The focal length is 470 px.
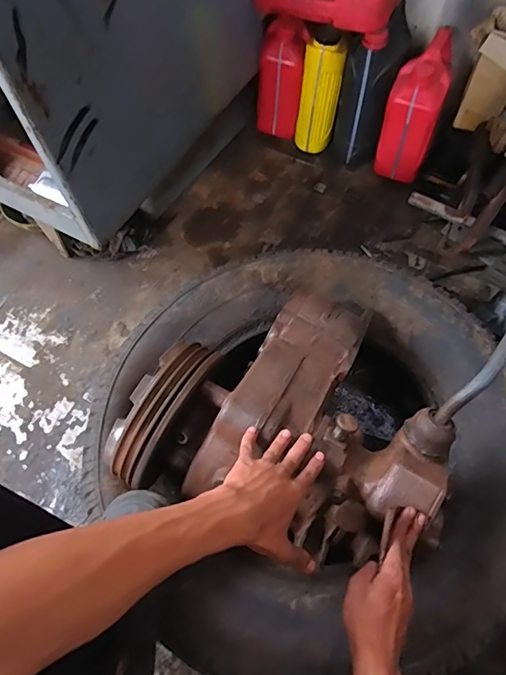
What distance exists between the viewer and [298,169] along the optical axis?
119.5 centimetres

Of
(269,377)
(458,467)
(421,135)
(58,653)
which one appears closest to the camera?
(58,653)

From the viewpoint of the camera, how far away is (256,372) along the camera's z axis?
63.3 cm

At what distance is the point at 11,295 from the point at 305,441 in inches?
32.58

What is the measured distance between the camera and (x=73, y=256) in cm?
109.7

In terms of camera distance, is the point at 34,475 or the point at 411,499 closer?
the point at 411,499

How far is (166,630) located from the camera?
23.98 inches

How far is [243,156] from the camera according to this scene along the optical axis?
122.5 centimetres

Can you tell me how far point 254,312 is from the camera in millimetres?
837

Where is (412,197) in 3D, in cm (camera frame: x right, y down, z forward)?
(33.2, -29.2, 97.7)

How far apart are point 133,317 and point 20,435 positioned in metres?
0.325

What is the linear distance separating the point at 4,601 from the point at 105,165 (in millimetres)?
731

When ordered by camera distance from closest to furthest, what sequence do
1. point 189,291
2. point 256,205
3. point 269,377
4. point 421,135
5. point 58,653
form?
point 58,653, point 269,377, point 189,291, point 421,135, point 256,205

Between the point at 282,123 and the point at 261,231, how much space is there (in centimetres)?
31.3

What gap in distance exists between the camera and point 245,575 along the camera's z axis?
632 mm

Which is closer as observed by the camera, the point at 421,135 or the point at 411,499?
the point at 411,499

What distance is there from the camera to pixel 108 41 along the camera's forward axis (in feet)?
2.302

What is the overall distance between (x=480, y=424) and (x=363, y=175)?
0.717 metres

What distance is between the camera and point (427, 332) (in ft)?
2.561

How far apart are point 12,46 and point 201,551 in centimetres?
62.9

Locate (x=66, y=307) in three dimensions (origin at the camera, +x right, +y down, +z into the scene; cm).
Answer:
(-41.8, -6.7, 104.9)

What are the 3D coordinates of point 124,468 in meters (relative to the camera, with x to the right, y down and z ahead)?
(-0.165, 0.168, 0.604)

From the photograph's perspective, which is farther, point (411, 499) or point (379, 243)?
point (379, 243)
